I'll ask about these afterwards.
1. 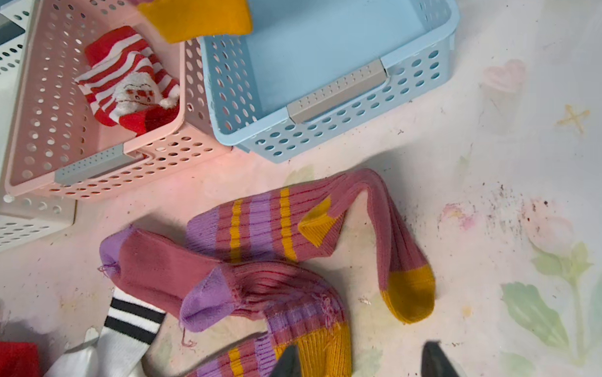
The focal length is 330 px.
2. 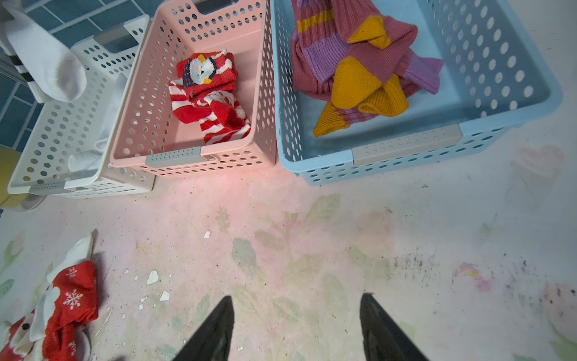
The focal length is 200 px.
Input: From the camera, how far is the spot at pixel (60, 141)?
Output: 37.9 centimeters
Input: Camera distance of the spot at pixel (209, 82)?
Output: 29.5 centimeters
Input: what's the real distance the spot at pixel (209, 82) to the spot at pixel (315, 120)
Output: 16.3 centimeters
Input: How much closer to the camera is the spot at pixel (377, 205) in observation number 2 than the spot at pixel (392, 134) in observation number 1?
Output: 7.3 centimeters
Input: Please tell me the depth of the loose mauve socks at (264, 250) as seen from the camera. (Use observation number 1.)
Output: 33.1 centimeters
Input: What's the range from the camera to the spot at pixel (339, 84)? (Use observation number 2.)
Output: 21.9 centimeters
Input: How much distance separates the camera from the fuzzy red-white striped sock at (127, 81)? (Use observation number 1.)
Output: 38.7 centimeters
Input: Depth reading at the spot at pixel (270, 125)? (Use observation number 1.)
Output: 27.0 centimeters
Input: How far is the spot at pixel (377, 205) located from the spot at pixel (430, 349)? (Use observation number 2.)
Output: 13.4 centimeters
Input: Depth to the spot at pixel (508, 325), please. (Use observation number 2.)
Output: 17.7 centimeters
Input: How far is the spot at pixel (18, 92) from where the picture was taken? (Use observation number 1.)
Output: 41.9 centimeters
